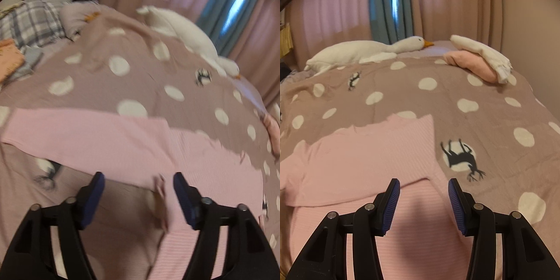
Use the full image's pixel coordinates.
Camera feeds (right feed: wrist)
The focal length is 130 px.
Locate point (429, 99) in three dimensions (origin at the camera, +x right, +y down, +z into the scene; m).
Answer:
(0.029, -0.127, 0.407)

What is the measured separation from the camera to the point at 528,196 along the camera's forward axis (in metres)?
0.17

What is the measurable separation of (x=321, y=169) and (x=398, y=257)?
0.26 meters

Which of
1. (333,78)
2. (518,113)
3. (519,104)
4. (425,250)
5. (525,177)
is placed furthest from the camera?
(333,78)

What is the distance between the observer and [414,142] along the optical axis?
275 mm

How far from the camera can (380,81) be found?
18.93 inches

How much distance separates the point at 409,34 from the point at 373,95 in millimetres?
933

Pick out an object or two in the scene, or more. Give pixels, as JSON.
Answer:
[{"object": "teal curtain", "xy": [387, 21]}, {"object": "plain beige wall", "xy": [555, 64]}]

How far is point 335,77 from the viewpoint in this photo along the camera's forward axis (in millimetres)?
499

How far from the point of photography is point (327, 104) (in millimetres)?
476

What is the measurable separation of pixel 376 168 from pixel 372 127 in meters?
0.14

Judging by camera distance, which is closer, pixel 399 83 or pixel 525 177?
pixel 525 177

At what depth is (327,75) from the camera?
48.6 cm

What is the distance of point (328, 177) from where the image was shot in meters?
0.24

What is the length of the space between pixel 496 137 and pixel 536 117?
0.765ft

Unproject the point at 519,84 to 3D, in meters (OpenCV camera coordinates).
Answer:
(0.457, -0.272, 0.456)

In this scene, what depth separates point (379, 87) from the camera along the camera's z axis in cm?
47.2

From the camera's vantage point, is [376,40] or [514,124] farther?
[376,40]
